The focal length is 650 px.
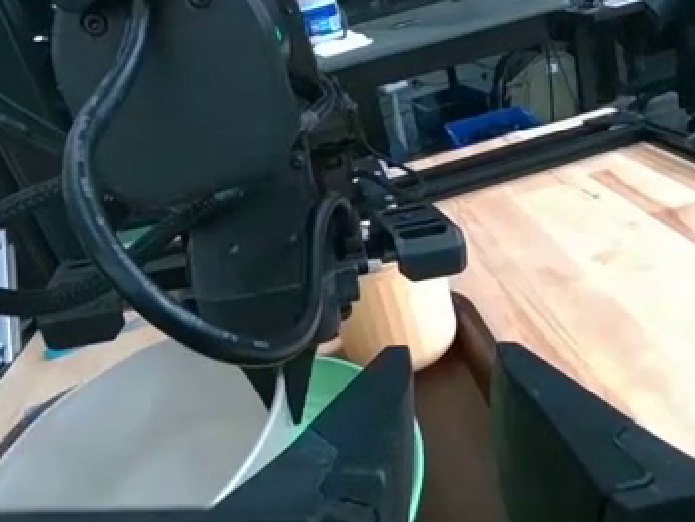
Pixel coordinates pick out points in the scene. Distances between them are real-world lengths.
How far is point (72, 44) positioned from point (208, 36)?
35 millimetres

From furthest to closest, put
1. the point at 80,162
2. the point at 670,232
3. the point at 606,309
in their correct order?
the point at 670,232 > the point at 606,309 > the point at 80,162

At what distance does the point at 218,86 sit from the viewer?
0.578 feet

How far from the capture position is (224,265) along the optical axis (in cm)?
22.4

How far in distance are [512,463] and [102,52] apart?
147mm

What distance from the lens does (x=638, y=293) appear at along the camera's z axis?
46.0cm

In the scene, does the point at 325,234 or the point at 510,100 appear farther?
the point at 510,100

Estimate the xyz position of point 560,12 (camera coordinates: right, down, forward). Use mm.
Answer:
(370, -430, 1097)

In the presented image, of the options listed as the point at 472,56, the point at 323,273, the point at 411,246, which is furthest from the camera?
the point at 472,56

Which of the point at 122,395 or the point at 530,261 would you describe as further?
the point at 530,261

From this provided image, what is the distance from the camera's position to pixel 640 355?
0.397 meters

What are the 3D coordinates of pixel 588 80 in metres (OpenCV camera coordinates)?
(1.181, -0.883, 3.089)

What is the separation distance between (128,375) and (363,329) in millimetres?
147

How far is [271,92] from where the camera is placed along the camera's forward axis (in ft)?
0.582

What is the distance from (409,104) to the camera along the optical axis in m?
3.467

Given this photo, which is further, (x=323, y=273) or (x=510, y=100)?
(x=510, y=100)

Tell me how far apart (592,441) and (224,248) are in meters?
0.172

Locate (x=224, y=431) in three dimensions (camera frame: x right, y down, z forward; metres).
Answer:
(-0.074, 0.103, 0.396)

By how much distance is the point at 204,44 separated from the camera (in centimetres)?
17.3

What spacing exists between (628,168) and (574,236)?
0.538 feet

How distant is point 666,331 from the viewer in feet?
1.345

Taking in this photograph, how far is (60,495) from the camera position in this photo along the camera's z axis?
0.359 metres

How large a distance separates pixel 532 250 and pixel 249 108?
0.439 meters
